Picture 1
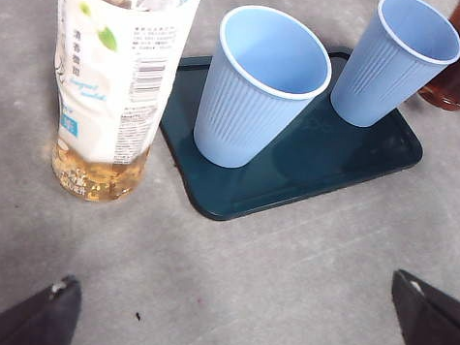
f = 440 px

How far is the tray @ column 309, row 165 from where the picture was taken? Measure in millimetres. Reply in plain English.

The distance from the camera to the tray @ column 309, row 165 is 421 mm.

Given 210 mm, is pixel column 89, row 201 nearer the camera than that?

No

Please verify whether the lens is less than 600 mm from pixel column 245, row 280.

Yes

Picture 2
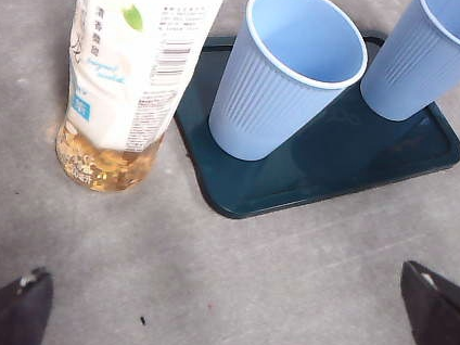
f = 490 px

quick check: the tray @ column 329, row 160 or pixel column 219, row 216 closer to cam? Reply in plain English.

Comparing the tray @ column 329, row 160 and pixel column 219, row 216, the smaller distance from the camera belongs to pixel column 219, row 216.

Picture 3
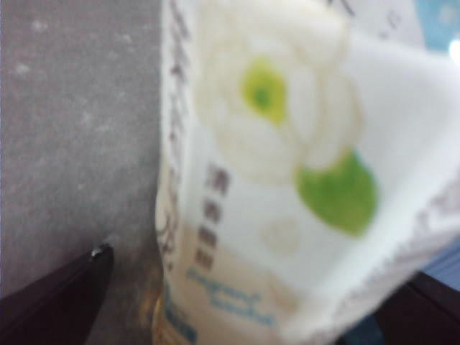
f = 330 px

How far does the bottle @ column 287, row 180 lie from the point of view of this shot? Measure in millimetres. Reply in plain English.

The distance from the camera to the bottle @ column 287, row 180 is 113 mm.

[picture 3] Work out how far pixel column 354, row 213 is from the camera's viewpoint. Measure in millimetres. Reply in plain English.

From where the picture was taken, pixel column 354, row 213 is about 111 mm away.

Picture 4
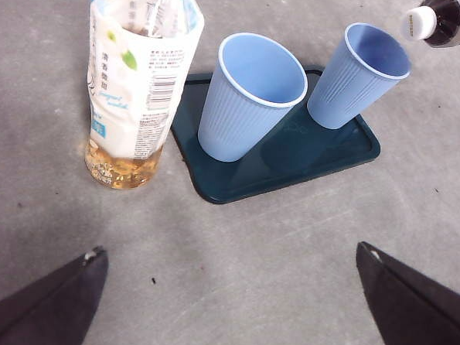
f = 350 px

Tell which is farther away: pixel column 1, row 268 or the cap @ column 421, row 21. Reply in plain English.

For pixel column 1, row 268 versus the cap @ column 421, row 21, the deeper object is the cap @ column 421, row 21.

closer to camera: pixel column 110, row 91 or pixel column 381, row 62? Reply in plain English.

In the comparison between pixel column 110, row 91 and pixel column 381, row 62, the closer to the camera is pixel column 110, row 91.

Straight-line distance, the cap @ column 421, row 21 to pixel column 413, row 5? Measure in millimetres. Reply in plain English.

The Euclidean distance from the cap @ column 421, row 21 to pixel column 413, row 5 measures 480 mm.

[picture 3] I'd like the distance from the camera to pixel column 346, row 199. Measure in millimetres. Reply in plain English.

The camera is separated from pixel column 346, row 199 by 112 mm.

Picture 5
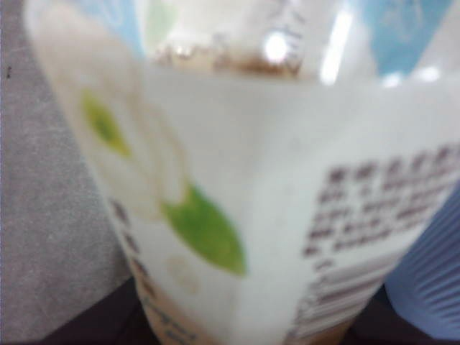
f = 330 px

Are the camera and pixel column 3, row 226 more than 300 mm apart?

No

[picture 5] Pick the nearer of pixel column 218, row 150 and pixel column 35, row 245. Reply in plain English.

Between pixel column 218, row 150 and pixel column 35, row 245, the lens is nearest to pixel column 218, row 150.

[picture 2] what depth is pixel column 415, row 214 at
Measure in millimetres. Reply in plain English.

Pixel column 415, row 214 is at a depth of 436 mm.

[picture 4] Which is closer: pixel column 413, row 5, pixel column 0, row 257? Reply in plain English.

The nearer to the camera, of pixel column 413, row 5 and pixel column 0, row 257, is pixel column 0, row 257.

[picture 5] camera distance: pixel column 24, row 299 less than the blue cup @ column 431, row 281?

No

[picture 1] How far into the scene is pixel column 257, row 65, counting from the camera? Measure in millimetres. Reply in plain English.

The estimated depth of pixel column 257, row 65 from the camera is 363 mm.

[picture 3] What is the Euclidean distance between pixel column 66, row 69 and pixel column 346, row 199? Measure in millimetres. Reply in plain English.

In the real scene, pixel column 66, row 69 and pixel column 346, row 199 are separated by 283 mm, point to point.

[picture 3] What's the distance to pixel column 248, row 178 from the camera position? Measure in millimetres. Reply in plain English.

The depth of pixel column 248, row 178 is 115 mm.

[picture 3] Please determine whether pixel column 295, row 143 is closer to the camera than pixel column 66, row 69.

Yes

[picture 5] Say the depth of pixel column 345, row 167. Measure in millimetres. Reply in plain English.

Pixel column 345, row 167 appears at a camera distance of 129 mm.

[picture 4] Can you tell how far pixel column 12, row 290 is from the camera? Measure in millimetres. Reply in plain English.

By my estimate, pixel column 12, row 290 is 264 mm from the camera.

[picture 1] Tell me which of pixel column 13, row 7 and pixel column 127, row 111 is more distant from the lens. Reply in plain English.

Between pixel column 127, row 111 and pixel column 13, row 7, the one that lies farther from the camera is pixel column 13, row 7.

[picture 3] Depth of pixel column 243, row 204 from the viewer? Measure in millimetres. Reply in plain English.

The camera sees pixel column 243, row 204 at a depth of 109 mm.

